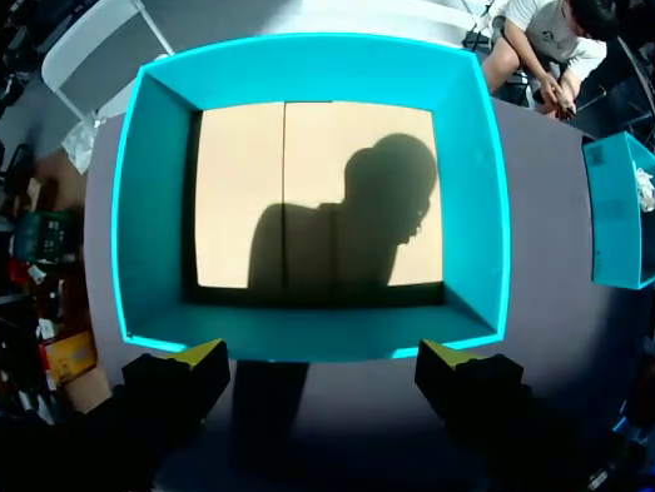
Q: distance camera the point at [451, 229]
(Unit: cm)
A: 31.0 cm
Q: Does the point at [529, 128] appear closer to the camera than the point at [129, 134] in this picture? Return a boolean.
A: false
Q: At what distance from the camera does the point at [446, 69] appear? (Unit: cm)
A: 22.9 cm
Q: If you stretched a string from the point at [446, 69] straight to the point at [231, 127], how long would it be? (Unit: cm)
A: 28.8 cm
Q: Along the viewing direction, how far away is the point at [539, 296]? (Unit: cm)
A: 34.7 cm
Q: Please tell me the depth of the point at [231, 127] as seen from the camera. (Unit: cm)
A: 32.6 cm
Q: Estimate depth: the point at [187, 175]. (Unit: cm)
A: 32.6 cm
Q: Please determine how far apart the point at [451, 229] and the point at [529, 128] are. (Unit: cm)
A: 28.7 cm
